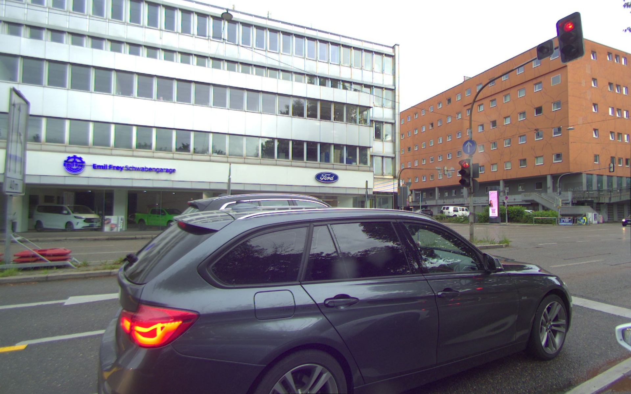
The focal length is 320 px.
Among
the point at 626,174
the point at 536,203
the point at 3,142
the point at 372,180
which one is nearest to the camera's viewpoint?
the point at 3,142

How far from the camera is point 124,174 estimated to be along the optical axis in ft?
71.3

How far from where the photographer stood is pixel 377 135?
36.5 m

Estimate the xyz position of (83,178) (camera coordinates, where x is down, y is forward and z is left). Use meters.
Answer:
(-1.28, 20.94, 15.14)

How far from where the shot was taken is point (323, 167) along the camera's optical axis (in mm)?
27188

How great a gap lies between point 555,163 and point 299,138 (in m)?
45.2

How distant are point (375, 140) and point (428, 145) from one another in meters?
48.6

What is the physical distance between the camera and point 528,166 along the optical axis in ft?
178

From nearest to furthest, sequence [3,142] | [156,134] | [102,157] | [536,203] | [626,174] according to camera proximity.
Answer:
[3,142] < [102,157] < [156,134] < [536,203] < [626,174]

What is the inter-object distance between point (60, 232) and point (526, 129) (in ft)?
207

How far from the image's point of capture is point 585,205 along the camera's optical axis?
45992 mm

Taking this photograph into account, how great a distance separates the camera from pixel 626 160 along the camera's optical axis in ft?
180

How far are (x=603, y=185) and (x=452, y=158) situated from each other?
25430mm

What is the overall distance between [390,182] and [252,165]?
15.3 metres

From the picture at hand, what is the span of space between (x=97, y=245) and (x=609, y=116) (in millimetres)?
71519

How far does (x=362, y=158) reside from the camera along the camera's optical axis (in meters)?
29.1

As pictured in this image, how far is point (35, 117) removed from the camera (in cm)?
2161

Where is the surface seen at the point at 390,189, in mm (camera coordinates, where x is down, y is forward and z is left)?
(-997, 33591, -7503)

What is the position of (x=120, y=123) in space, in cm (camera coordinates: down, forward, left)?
(-523, 2328, 1423)

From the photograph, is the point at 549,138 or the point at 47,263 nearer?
the point at 47,263

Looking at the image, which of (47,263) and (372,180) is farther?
(372,180)

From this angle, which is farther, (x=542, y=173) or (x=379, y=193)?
(x=542, y=173)

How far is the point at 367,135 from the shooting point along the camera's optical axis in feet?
94.8
